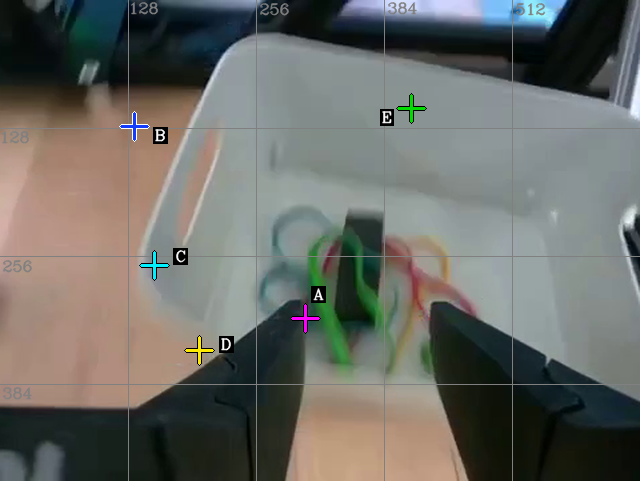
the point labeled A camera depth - 21 cm.
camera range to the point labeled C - 13 cm.
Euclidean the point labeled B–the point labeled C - 16 cm.
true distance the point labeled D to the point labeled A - 5 cm.
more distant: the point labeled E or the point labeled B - The point labeled B.
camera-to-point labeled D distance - 20 cm.
